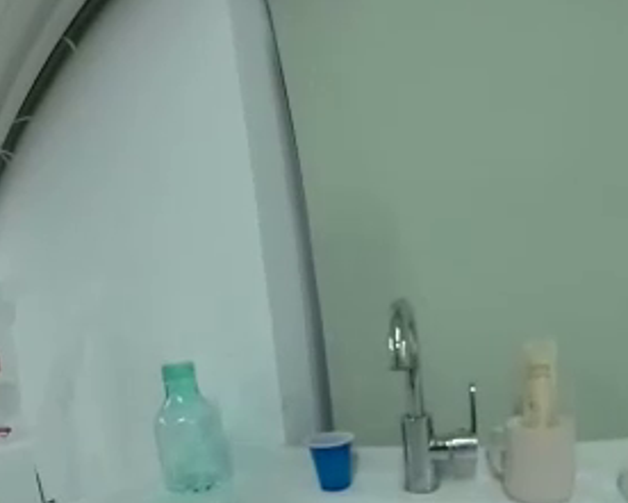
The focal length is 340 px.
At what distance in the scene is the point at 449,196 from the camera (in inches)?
26.07

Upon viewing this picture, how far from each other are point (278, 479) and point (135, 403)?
55.3 cm

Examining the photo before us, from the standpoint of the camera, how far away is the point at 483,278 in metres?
0.600

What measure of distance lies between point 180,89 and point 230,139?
302 mm

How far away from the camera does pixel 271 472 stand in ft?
1.723

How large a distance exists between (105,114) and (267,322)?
1066 millimetres

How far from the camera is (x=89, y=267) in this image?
3.427 feet

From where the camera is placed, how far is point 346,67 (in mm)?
837

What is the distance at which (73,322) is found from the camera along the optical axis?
106.8cm

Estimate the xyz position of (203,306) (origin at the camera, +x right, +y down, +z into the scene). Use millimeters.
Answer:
(-244, 114, 730)

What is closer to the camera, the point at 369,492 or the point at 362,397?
the point at 369,492

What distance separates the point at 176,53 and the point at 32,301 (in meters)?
1.317

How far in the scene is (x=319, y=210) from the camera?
2.604 feet

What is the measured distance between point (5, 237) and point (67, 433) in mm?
1559

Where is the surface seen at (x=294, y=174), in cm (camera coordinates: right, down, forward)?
(-4.5, -18.8, 85.9)

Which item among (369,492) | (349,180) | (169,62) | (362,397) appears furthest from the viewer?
(169,62)

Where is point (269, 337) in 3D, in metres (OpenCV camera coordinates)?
(-0.082, 0.160, 0.627)

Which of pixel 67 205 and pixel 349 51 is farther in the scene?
pixel 67 205

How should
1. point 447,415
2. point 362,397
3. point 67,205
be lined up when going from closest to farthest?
point 447,415
point 362,397
point 67,205

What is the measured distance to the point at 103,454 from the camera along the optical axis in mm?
879

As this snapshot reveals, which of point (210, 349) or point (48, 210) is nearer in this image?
point (210, 349)

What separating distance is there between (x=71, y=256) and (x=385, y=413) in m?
1.231

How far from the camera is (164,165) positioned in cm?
89.1
